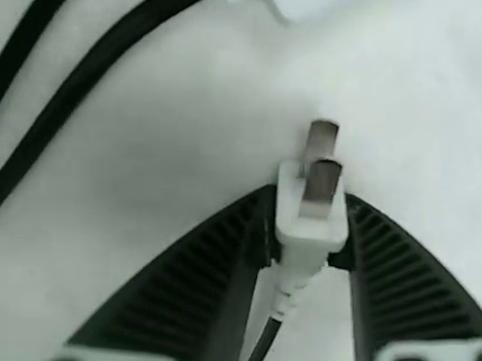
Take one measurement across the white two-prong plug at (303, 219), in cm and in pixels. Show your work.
Actual size ≈ 1.6 cm
Edge pixels: (275, 219), (346, 221)
Apparent size = √((346 − 275)² + (221 − 219)²) = 71 px
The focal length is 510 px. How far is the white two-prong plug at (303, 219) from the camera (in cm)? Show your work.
Depth = focal length × actual size / apparent size = 510 × 1.6 / 71 = 11.5 cm
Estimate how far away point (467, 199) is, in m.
0.124
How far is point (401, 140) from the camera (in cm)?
11.8
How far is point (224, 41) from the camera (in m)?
0.109
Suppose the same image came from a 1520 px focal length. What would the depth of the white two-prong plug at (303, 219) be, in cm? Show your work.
Depth = focal length × actual size / apparent size = 1520 × 1.6 / 71 = 34.3 cm
